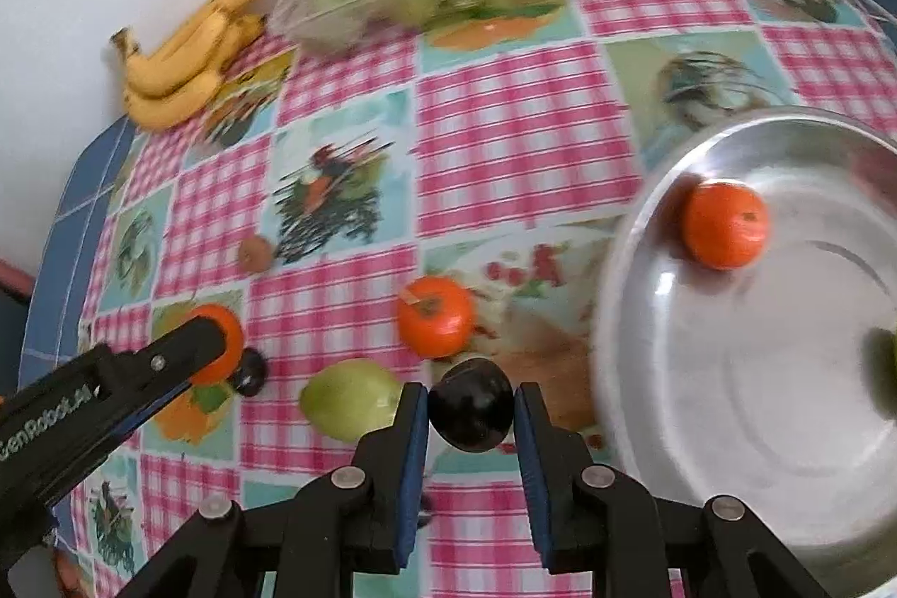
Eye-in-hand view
In a left-right mirrored copy of the photo, which side of the dark plum is the tangerine at (726, 224) on, left or right? Format: JSON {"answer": "left"}
With pixel x increasing to the right, is the tangerine at (726, 224)'s x-coordinate minus the image centre's x positive or negative? Format: JSON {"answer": "positive"}
